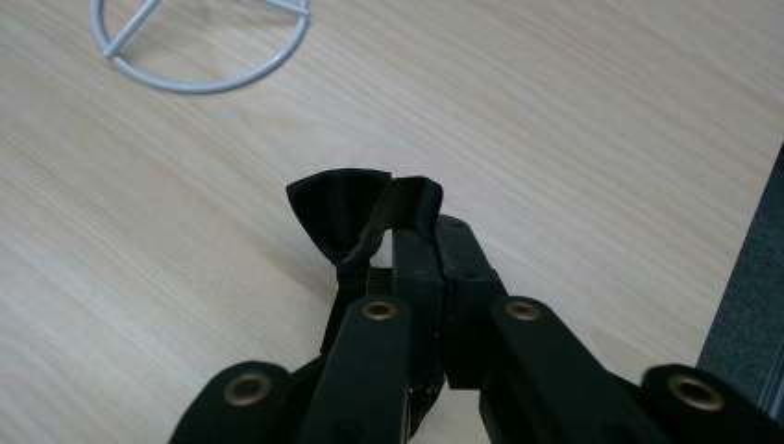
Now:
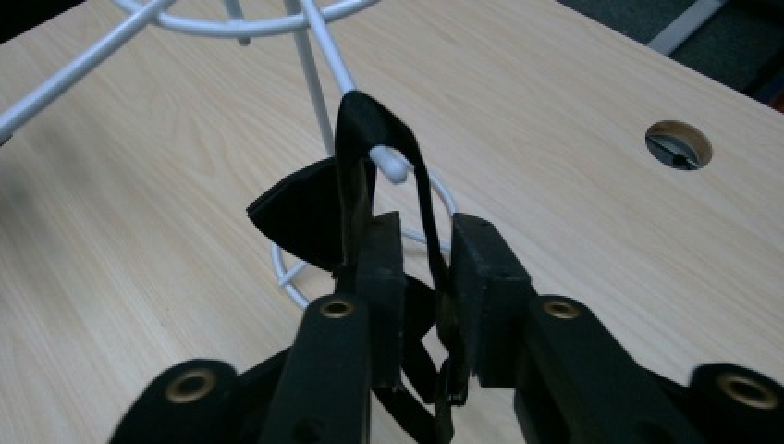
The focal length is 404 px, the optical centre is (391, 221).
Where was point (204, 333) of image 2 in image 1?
[19, 117]
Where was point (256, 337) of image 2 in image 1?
[86, 115]
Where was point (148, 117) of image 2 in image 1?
out of view
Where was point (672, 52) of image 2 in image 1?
out of view
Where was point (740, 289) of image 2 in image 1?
[572, 33]
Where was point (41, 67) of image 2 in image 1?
out of view
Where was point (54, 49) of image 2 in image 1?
out of view
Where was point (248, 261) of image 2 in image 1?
[66, 43]
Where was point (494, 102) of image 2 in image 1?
out of view
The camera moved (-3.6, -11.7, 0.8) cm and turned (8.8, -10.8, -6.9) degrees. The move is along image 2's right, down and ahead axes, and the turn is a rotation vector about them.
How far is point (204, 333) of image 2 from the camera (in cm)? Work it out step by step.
Match in image 1: (19, 117)
Lens distortion: small
With the camera's turn undone = (19, 117) rotated by (-8.8, 10.8, 6.9) degrees = (157, 158)
Shift in y = 158 − 333 = -175 px
Pixels from centre = 158 − 221 = -63 px
Depth = (focal length × move down − pixels from centre × move ahead) / shift = (404 × (-11.7) − (-63) × 0.8) / (-175) = (-4726.8 − (-50.4)) / (-175) = -4676.4 / (-175) = 26.7 cm
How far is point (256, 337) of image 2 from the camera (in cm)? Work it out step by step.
Match in image 1: (86, 115)
Lens distortion: small
With the camera's turn undone = (86, 115) rotated by (-8.8, 10.8, 6.9) degrees = (208, 160)
Shift in y = 160 − 337 = -177 px
Pixels from centre = 160 − 221 = -61 px
Depth = (focal length × move down − pixels from centre × move ahead) / shift = (404 × (-11.7) − (-61) × 0.8) / (-177) = (-4726.8 − (-48.8)) / (-177) = -4678 / (-177) = 26.4 cm
